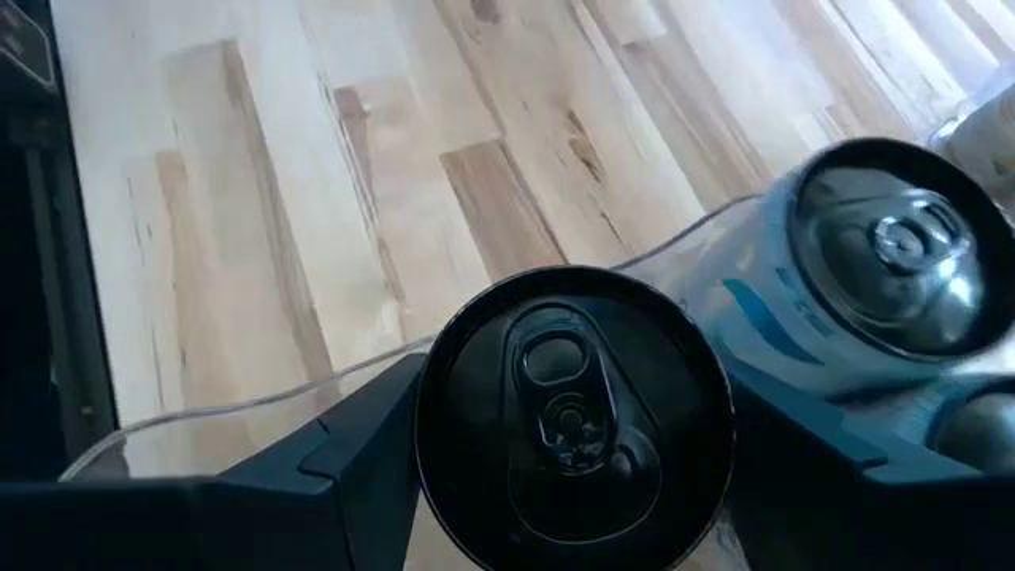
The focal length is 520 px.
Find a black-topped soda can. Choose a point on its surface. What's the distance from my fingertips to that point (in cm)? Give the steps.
Where the fingertips would meet: pixel (567, 373), depth ≈ 10.9 cm
Black-topped soda can: pixel (576, 405), depth ≈ 8.5 cm
Ahead = object depth - fingertip depth = 8.5 - 10.9 = -2.4 cm
Right of the fingertips ≈ -0.1 cm
Down from the fingertips ≈ 0.1 cm
Distance = √(ahead² + right² + down²) = √((-2.4)² + (-0.1)² + 0.1²) = 2.4 cm
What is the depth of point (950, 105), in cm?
34.6
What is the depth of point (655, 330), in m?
0.091
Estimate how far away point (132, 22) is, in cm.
30.4
